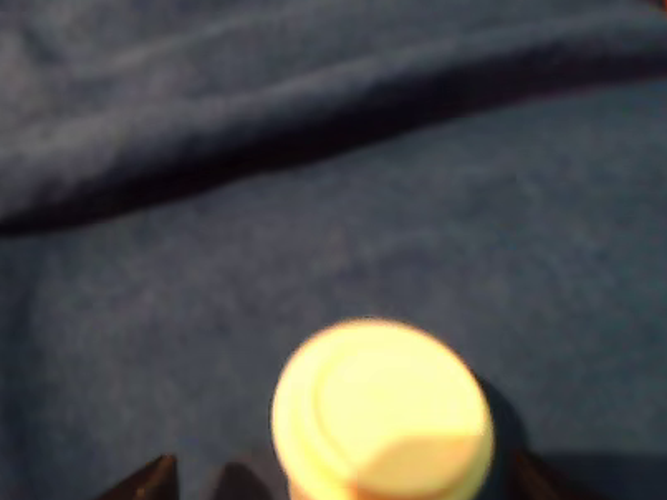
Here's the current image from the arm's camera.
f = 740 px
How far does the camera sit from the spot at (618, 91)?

Around 249mm.

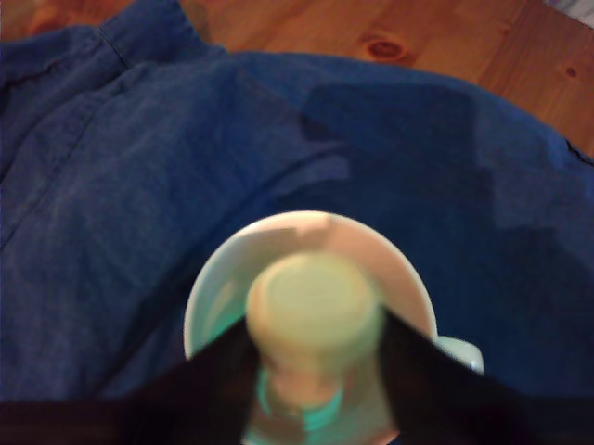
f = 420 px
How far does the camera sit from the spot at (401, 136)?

Around 238mm.

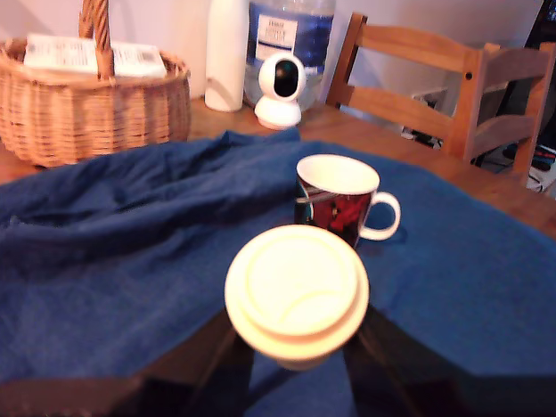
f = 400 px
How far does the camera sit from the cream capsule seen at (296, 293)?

Around 94mm.

